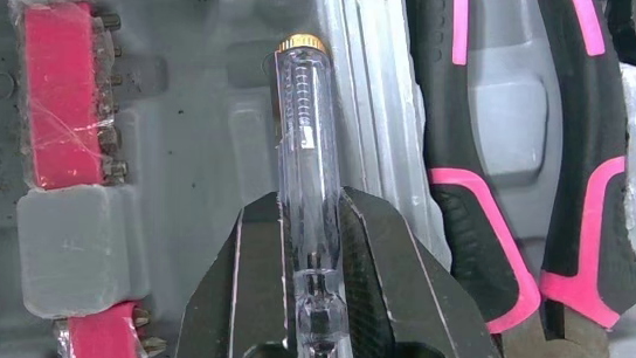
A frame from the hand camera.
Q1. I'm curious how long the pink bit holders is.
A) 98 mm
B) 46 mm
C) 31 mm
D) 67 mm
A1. B)

